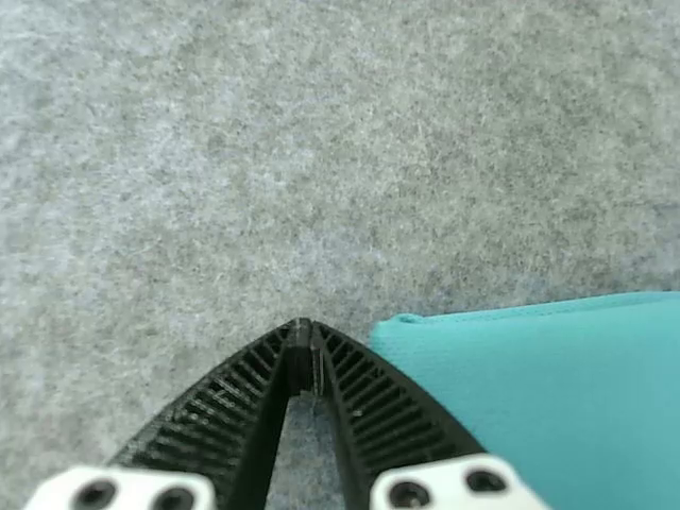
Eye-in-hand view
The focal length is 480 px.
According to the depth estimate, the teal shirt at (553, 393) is 11 cm from the camera.
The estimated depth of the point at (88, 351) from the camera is 12 cm.
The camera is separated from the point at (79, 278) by 13 cm.
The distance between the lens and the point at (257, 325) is 13 cm.
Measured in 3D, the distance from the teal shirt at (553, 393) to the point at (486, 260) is 4 cm.
